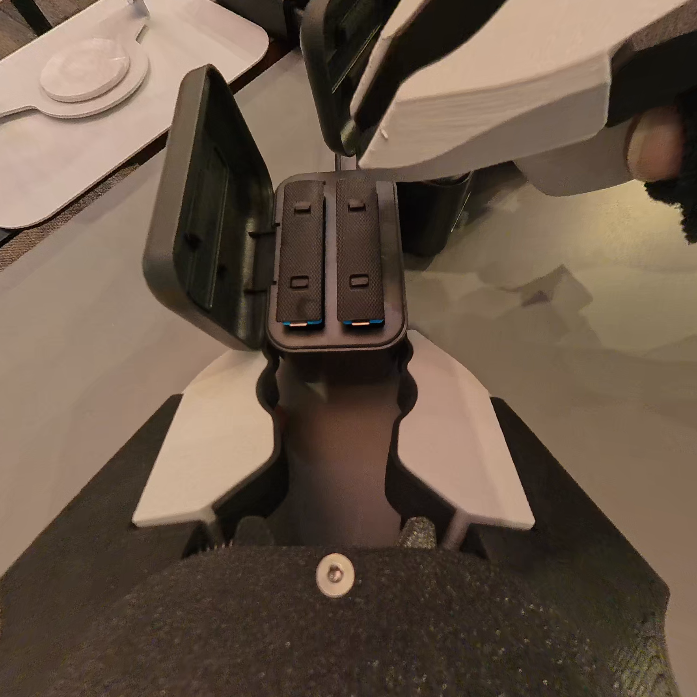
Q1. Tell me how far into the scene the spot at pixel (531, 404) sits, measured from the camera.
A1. 141 mm.

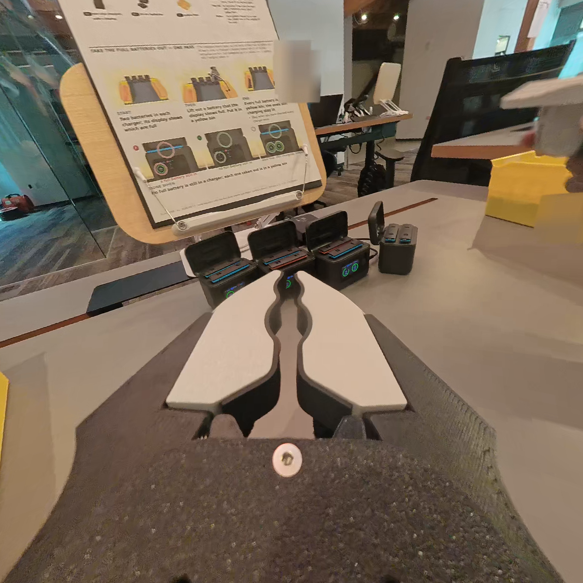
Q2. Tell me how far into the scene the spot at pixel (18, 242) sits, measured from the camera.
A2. 3240 mm.

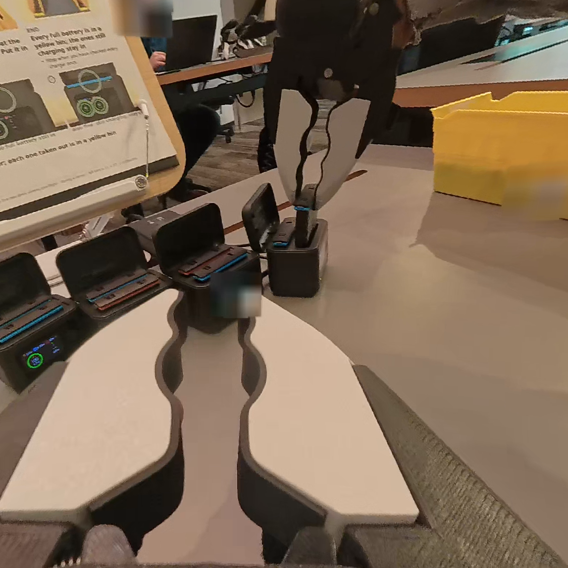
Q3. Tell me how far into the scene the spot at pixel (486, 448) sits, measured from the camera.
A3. 238 mm.

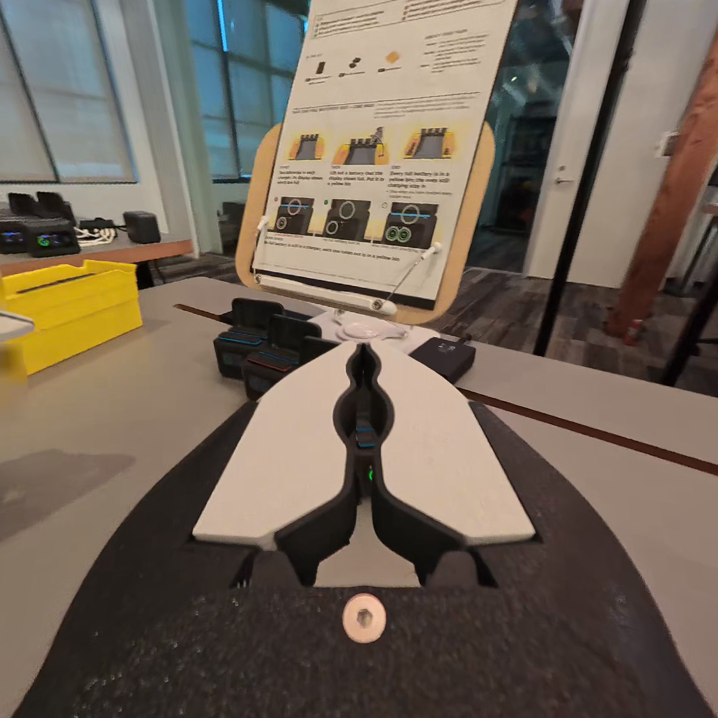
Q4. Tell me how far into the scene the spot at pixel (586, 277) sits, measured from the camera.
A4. 3442 mm.

